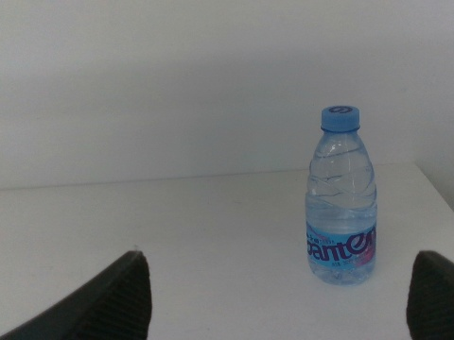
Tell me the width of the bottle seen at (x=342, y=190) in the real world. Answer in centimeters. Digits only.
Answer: 6.2
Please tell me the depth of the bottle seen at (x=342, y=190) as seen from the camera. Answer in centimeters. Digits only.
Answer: 36.8
